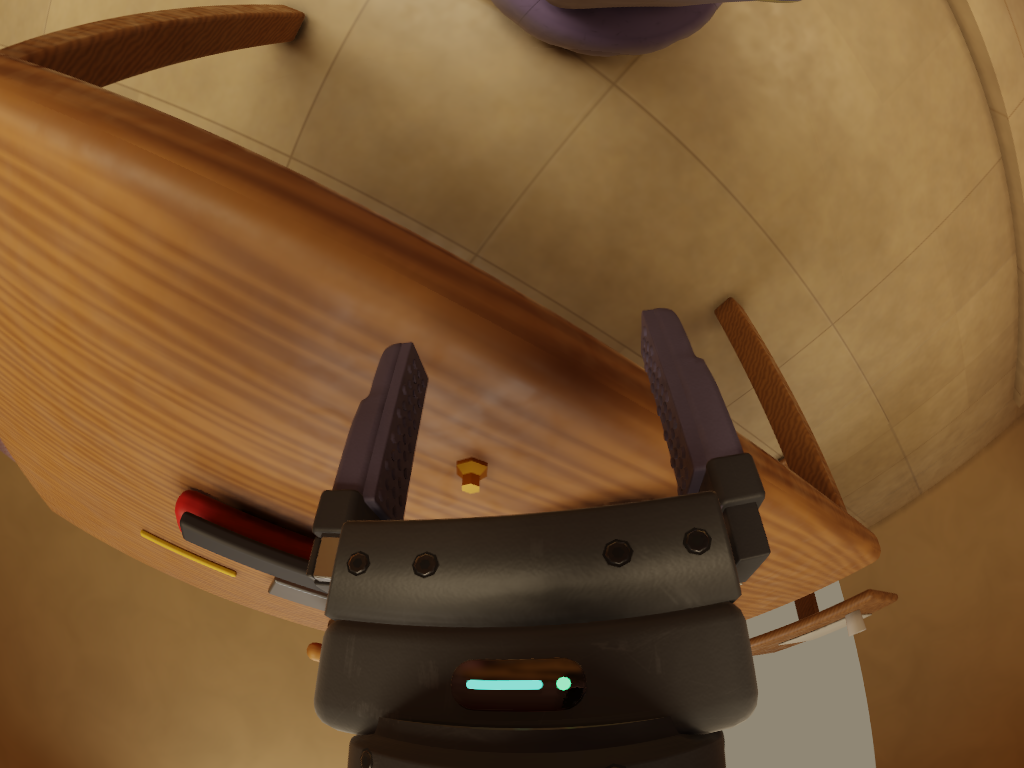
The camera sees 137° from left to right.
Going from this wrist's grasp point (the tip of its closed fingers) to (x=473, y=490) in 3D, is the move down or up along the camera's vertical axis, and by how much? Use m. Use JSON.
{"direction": "down", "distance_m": 0.076}

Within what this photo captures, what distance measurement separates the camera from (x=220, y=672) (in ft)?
5.62

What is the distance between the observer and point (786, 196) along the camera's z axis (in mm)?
825

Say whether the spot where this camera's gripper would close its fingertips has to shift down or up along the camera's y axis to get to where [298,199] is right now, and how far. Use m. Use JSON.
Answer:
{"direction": "up", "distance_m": 0.069}

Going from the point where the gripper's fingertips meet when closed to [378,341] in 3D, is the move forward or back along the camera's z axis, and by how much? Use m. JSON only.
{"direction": "forward", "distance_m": 0.062}

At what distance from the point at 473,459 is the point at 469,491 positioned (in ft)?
0.07

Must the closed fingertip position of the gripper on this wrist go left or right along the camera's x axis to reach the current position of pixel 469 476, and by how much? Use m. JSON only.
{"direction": "left", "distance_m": 0.031}

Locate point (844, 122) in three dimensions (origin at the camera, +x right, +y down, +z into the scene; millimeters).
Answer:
(784, -616, 660)

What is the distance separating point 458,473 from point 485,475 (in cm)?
1.7

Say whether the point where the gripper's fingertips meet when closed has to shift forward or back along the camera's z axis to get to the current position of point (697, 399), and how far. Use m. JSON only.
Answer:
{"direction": "back", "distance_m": 0.038}

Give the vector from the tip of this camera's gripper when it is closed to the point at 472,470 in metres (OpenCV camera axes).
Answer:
(-0.029, 0.064, 0.124)

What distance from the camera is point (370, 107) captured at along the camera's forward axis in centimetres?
72.1

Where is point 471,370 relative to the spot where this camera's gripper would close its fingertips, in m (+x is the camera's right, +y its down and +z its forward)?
(-0.024, 0.005, 0.075)

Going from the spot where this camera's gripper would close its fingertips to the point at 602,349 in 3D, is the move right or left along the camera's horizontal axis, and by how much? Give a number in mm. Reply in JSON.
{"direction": "right", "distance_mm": 47}

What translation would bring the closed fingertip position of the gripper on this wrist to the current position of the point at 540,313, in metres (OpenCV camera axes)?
(0.010, -0.025, 0.094)

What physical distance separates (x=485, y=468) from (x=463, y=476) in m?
0.01

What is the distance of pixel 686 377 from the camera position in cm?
9.7

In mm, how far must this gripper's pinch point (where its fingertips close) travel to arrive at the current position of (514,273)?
928

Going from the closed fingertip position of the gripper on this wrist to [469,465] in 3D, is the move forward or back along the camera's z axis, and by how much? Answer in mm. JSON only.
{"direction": "forward", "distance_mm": 124}

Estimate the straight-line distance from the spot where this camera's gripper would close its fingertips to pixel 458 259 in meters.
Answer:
0.10
